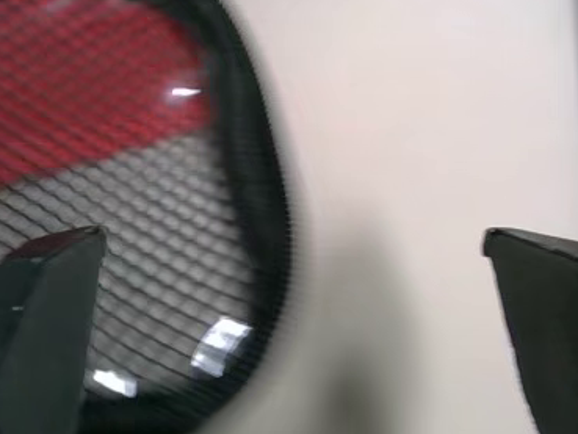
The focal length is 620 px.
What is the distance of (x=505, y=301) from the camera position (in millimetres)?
103

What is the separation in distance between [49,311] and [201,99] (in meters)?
0.088

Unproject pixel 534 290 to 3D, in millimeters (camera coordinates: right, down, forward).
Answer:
(36, 11, 92)

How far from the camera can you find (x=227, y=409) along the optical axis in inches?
4.75

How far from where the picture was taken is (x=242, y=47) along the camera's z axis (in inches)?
6.40

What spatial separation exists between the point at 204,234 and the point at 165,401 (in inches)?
1.45

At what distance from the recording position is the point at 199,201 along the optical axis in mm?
140

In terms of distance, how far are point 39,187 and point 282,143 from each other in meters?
0.058

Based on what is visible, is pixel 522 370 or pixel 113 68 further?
pixel 113 68

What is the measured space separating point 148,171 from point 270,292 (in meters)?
0.040

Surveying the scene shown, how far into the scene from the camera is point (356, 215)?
14.8 cm

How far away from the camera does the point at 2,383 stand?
6.2 cm

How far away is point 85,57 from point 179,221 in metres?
0.050

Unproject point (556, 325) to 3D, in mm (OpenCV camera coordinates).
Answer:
(36, 14, 85)

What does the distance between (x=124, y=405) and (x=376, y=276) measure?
61 millimetres

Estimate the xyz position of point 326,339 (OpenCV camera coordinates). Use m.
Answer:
(0.008, 0.026, 0.131)

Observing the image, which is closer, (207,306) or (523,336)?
(523,336)

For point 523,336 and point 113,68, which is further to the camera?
point 113,68

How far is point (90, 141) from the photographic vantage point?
0.140m

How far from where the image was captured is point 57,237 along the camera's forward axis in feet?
0.309

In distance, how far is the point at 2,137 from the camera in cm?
13.5
